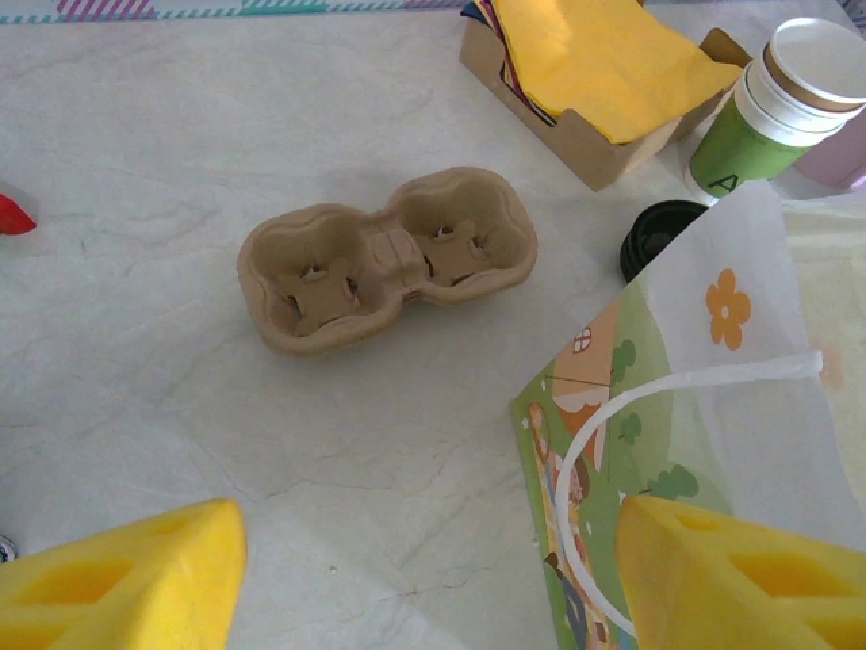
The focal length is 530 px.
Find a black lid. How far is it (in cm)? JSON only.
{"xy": [663, 220], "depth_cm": 44.3}
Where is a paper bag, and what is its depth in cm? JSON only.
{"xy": [708, 325], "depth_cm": 17.8}
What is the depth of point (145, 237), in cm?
42.1
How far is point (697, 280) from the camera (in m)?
0.185
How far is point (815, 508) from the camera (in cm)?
13.7
